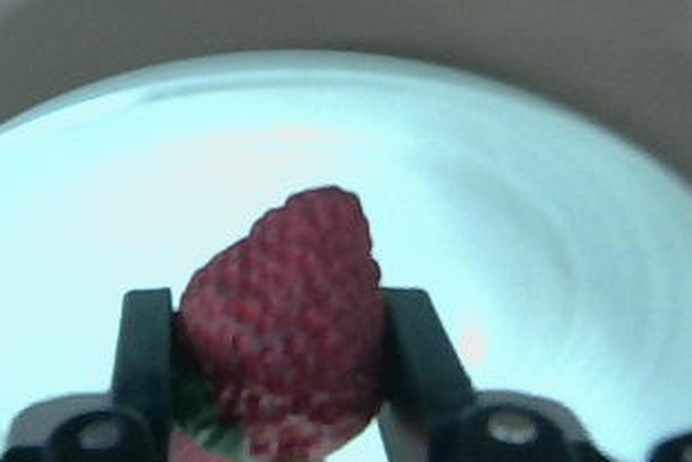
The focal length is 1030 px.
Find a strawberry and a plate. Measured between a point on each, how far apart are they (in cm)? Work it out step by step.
Strawberry: at (284, 310), depth ~ 13.1 cm
Plate: at (593, 288), depth ~ 22.1 cm
Difference across the image ~ 7.5 cm
Depth difference = 22.1 - 13.1 = 9.0 cm
Total distance = sqrt(difference across the image**2 + depth difference**2) = sqrt(7.5**2 + 9.0**2) = 11.7 cm
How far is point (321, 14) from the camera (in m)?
0.188
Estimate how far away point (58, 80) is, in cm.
19.9
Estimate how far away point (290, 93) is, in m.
0.183
